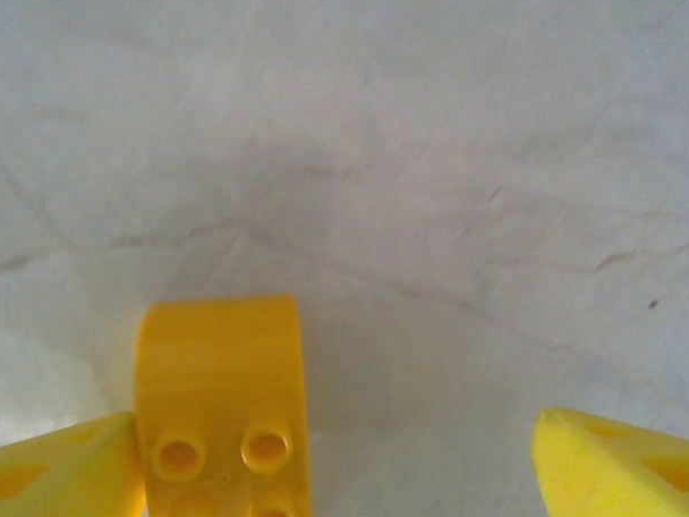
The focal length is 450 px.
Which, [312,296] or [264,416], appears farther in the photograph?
[312,296]

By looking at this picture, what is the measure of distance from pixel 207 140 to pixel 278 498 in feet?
0.242

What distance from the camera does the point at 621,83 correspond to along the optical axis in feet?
0.352

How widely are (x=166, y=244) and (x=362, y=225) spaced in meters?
0.043

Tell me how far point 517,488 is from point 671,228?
7.9cm

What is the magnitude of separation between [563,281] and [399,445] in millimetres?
58

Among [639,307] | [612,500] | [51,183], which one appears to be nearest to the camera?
[612,500]

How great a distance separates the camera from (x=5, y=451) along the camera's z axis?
72 millimetres

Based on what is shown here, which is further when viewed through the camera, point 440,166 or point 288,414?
point 440,166

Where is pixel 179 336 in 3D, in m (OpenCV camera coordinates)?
(-0.031, 0.015, 0.083)

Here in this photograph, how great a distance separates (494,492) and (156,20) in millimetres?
137

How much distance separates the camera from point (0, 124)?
8.6cm

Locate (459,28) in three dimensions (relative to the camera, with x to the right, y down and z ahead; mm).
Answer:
(25, -51, 99)

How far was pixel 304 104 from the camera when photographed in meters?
0.095

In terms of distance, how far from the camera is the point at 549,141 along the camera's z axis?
0.348 feet

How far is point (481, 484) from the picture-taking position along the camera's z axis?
0.382ft

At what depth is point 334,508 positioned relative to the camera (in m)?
0.110

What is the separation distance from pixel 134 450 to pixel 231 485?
0.79 inches

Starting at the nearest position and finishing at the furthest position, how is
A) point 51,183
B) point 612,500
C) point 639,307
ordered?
point 612,500 → point 51,183 → point 639,307

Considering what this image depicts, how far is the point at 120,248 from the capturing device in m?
0.093

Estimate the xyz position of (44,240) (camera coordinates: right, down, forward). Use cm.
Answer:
(-6.2, -0.4, 9.0)

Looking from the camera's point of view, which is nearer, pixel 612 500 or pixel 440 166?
pixel 612 500

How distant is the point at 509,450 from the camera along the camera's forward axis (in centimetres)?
11.6
